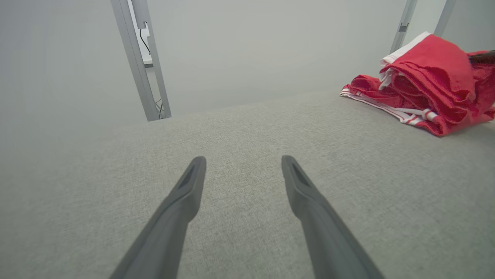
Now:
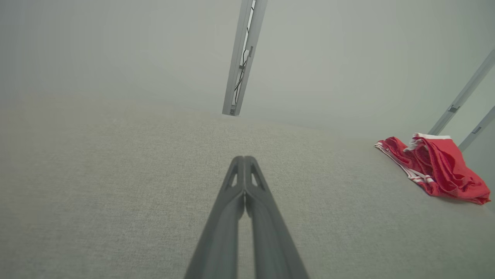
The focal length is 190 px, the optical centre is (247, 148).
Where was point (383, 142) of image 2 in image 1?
[349, 86]
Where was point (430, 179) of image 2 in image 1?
[433, 114]
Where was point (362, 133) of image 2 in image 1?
[320, 86]
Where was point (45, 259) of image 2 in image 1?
out of view
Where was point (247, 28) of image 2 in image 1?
[126, 0]
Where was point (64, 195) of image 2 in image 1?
out of view
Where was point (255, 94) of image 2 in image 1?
[180, 84]
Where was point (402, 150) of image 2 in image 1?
[377, 88]
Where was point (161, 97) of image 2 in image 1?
[55, 133]
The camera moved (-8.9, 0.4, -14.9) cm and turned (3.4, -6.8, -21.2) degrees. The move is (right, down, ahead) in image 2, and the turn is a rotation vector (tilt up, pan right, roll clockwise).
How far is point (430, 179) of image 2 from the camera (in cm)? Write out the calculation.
In image 1: (433, 114)
Lens distortion: too large to triangulate
Estimated depth ≈ 36.9 cm
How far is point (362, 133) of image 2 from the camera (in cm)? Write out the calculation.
In image 1: (320, 86)
Lens distortion: small
Corrected for the turn = (320, 86) rotated by (-3.4, 6.8, 21.2) degrees = (362, 131)
Parallax in y = 131 - 133 = -2 px, too small to triangulate
Estimated depth ≈ 89.4 cm
